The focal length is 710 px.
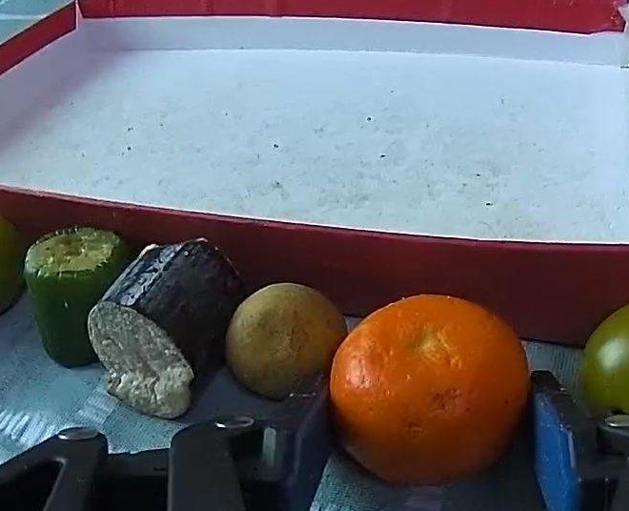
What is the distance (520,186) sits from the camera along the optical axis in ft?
0.800

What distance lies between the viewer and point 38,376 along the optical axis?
20.2 centimetres

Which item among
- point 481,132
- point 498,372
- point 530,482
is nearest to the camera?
point 498,372

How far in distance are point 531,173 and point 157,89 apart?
19.2 cm

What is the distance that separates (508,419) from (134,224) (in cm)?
12.3

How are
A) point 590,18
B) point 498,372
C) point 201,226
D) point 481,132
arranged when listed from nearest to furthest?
point 498,372 → point 201,226 → point 481,132 → point 590,18

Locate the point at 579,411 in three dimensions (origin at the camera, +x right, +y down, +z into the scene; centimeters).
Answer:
(4.3, 2.6, 10.9)

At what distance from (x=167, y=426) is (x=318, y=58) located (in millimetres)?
224

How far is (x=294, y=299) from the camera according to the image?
0.178 m

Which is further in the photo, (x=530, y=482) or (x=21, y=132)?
(x=21, y=132)

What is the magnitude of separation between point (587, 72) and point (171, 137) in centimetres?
19.0

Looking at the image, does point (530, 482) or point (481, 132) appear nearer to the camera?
point (530, 482)

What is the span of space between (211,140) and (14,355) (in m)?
0.128

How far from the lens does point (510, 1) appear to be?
1.025 feet

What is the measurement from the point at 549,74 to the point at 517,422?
0.732 ft

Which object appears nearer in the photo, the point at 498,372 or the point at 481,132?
the point at 498,372

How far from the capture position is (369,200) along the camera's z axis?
0.249 metres

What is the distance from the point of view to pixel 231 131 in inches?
11.85

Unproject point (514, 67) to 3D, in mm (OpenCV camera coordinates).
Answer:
(92, -88, 316)

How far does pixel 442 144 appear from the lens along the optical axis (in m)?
0.271

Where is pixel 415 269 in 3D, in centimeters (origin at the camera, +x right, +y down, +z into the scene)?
(2.5, 0.3, 17.7)

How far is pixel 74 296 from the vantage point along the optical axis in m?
0.192

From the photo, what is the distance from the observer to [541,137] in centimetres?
26.7
